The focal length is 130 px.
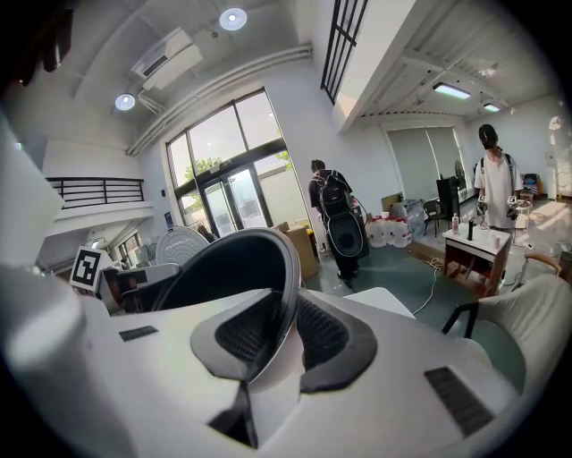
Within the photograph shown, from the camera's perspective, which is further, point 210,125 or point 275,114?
point 210,125

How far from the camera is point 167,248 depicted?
375mm

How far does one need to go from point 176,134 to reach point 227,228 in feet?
11.345

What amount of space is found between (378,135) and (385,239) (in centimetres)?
237.9

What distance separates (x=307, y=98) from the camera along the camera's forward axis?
8.058 feet

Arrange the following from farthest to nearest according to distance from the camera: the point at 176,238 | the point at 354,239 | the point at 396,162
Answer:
the point at 396,162 > the point at 354,239 > the point at 176,238

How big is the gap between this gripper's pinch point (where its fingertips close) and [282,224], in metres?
1.837

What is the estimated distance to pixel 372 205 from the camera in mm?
2717

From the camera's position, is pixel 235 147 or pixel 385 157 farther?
pixel 235 147

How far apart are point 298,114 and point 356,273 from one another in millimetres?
3342

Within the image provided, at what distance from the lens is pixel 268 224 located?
3.289 meters

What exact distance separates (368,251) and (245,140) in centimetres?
365.5

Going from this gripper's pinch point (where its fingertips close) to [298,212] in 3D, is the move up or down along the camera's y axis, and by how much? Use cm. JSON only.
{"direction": "up", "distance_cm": 33.1}

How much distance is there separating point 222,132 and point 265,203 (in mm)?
2298

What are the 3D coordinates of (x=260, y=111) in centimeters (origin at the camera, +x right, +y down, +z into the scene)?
(-66.2, -290.4, 286.4)

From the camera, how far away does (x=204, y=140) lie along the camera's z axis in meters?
3.106

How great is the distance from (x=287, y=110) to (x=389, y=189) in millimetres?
2964

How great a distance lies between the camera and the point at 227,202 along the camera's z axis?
3289mm

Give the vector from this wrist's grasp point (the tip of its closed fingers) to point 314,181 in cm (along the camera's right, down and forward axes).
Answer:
(34.1, -56.7, 145.3)

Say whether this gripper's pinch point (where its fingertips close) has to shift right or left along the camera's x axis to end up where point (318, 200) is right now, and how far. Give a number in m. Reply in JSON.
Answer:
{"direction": "right", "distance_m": 0.391}

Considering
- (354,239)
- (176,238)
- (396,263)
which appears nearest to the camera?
(176,238)

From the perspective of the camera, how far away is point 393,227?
6.624 ft

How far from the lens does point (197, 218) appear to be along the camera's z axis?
3443 millimetres

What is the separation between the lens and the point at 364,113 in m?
2.172

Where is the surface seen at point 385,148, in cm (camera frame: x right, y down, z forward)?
(230.7, -176.4, 247.8)

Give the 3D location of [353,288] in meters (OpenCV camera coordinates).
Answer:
(0.832, 0.798, 1.483)

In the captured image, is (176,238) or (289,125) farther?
(289,125)
